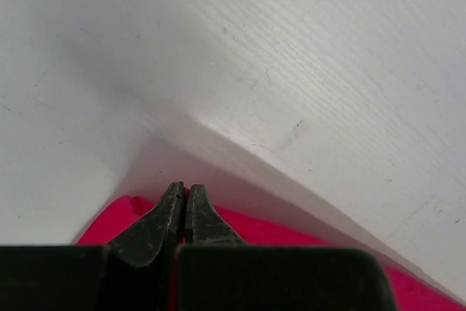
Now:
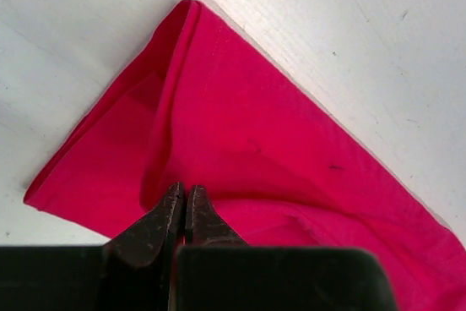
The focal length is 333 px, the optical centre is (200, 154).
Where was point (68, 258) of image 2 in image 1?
on the gripper
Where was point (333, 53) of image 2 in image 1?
hidden
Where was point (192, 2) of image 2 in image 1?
hidden
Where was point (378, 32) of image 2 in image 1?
hidden
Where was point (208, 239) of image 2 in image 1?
on the gripper
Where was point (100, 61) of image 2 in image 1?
hidden
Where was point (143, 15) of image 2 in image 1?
hidden
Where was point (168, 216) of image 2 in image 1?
on the gripper
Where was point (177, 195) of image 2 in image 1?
on the gripper
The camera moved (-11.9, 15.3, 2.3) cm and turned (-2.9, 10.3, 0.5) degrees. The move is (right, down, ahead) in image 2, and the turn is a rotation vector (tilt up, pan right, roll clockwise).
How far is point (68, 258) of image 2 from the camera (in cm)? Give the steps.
In image 1: it moves with the camera, so can't triangulate
Estimated depth ≈ 3.4 cm
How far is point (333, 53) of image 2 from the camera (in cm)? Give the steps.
In image 1: hidden, so can't triangulate
Estimated depth ≈ 22.3 cm
